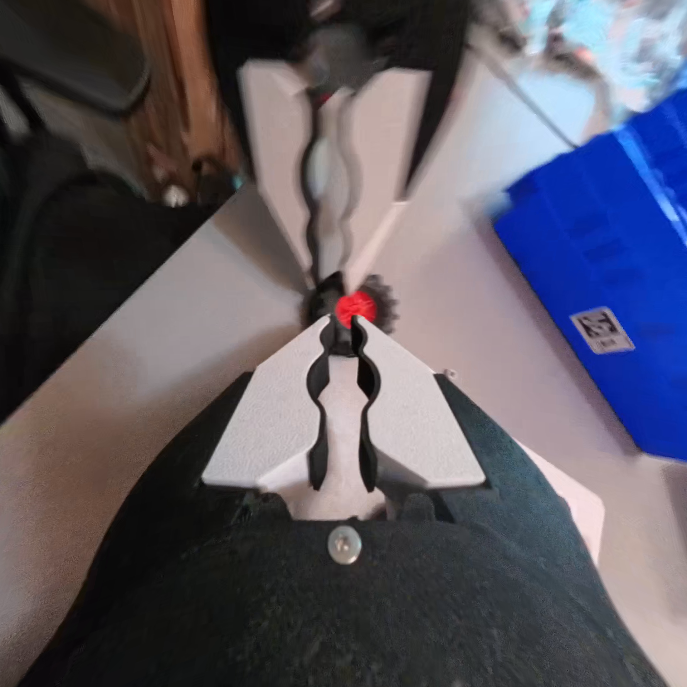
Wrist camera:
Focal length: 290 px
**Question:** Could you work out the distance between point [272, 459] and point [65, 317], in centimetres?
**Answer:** ~21.6 cm

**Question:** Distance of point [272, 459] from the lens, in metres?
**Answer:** ~0.068 m

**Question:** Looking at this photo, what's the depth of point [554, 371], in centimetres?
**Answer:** ~26.0 cm

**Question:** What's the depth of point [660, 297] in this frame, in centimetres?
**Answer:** ~20.0 cm

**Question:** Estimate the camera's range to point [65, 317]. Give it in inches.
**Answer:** ~7.6 in

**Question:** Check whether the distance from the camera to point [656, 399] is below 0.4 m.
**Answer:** yep

